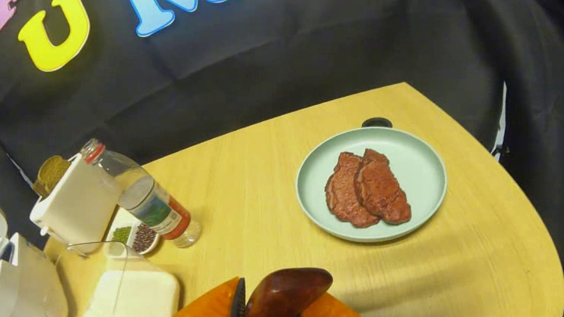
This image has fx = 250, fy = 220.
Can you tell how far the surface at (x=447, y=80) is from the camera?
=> I'd say 0.534 m.
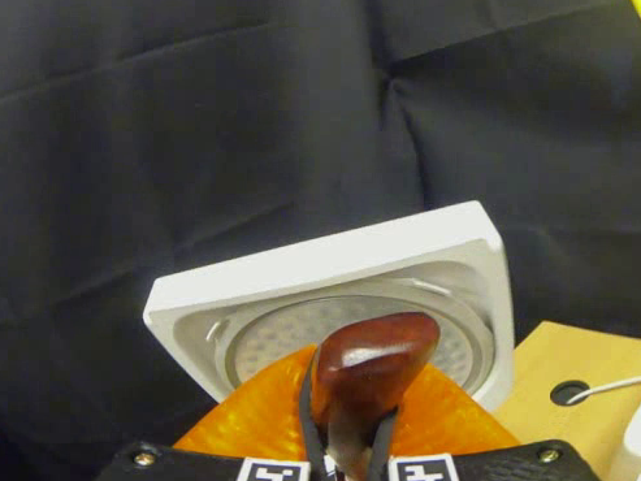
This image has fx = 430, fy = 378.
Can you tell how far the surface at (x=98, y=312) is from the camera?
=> I'd say 0.780 m.
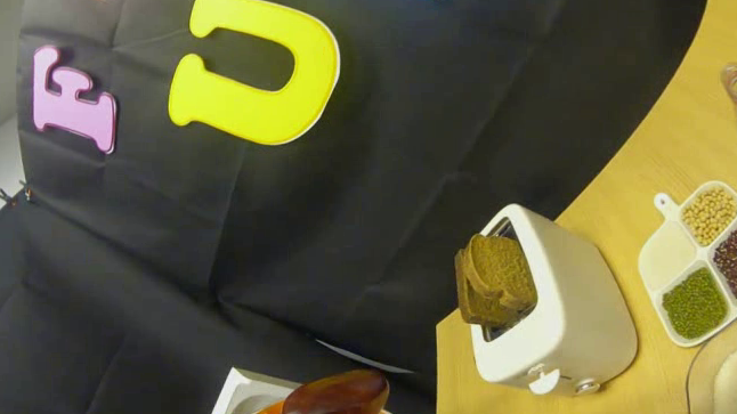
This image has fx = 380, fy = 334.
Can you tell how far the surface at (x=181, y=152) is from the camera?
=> I'd say 0.695 m.
